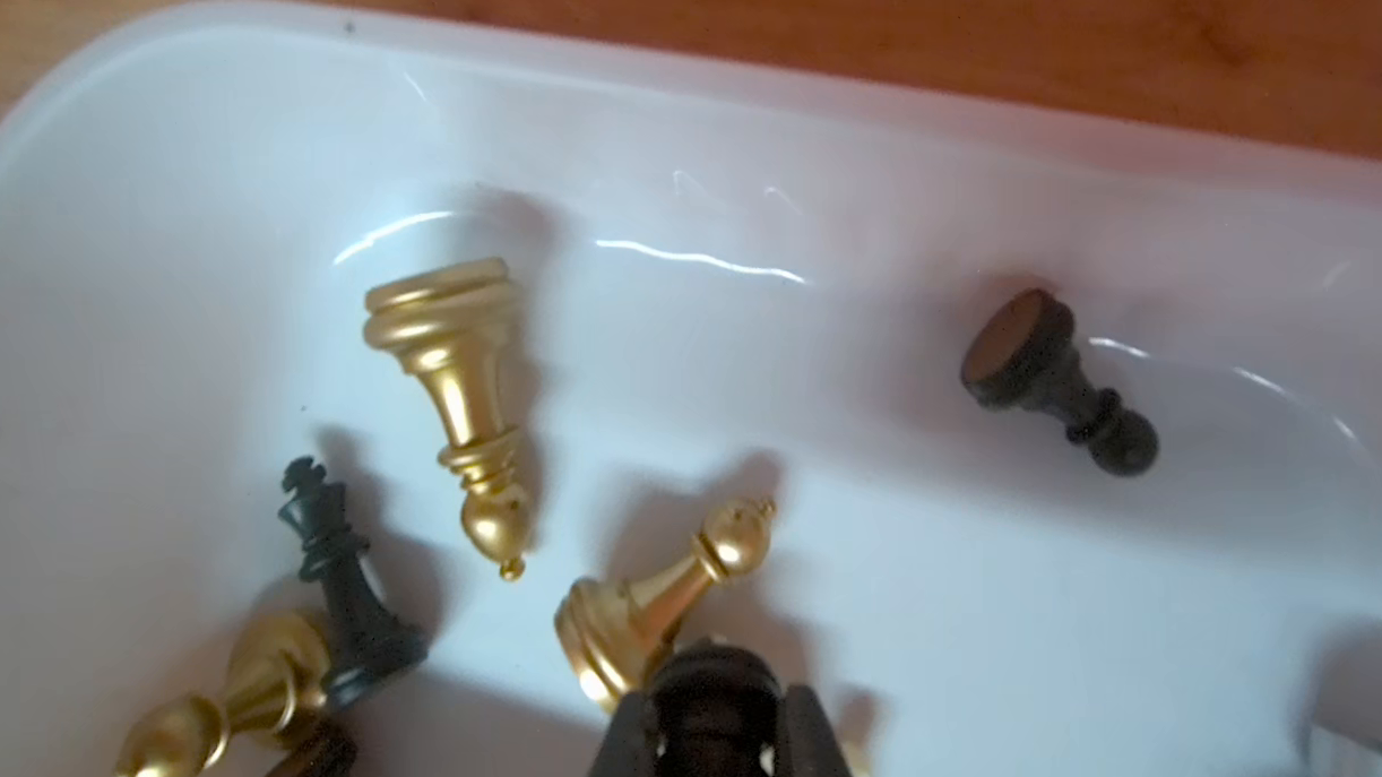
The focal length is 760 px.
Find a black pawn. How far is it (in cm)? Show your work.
Location: (1019, 363)
Edges: (994, 315), (1105, 471)
Size in pixels = √((1105 - 994)² + (471 - 315)²) = 191 px
Physical size ≈ 3.2 cm
Distance = focal length · physical size / size in pixels = 760 · 3.2 / 191 = 12.7 cm
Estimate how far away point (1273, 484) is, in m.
0.13
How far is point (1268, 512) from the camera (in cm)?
13.0
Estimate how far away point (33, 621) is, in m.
0.13
